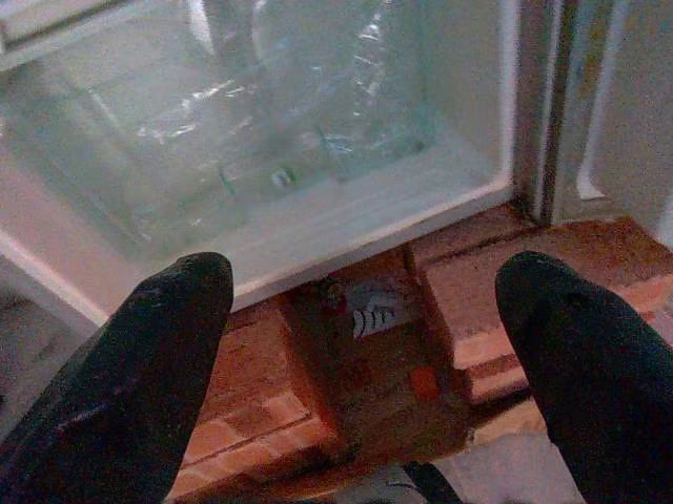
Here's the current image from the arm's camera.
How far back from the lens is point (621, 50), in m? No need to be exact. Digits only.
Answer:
0.24
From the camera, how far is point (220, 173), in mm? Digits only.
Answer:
434
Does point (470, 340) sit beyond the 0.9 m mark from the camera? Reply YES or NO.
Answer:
NO.
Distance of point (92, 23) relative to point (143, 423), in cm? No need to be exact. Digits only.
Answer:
33
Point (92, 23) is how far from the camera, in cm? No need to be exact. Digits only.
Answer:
29
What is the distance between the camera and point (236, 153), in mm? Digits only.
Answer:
422
